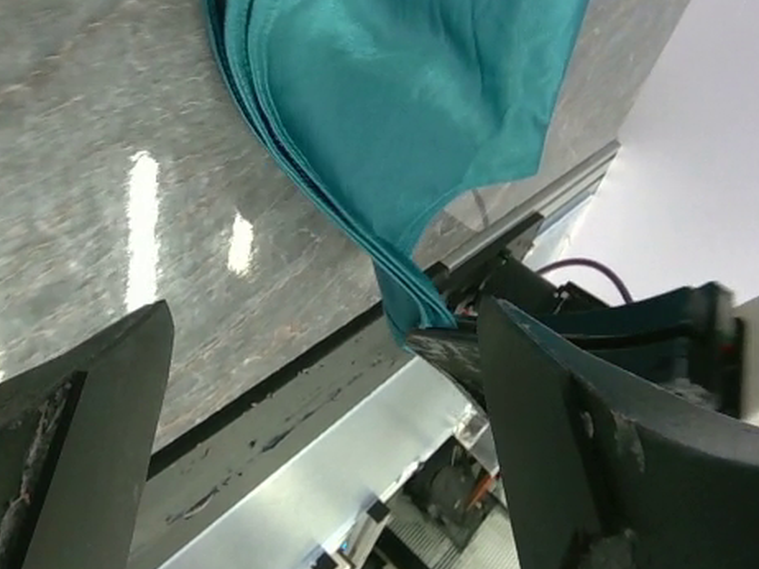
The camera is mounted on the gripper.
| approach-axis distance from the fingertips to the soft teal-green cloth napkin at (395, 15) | 14.9 centimeters |
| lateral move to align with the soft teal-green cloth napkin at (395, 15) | Right by 2.8 centimeters |
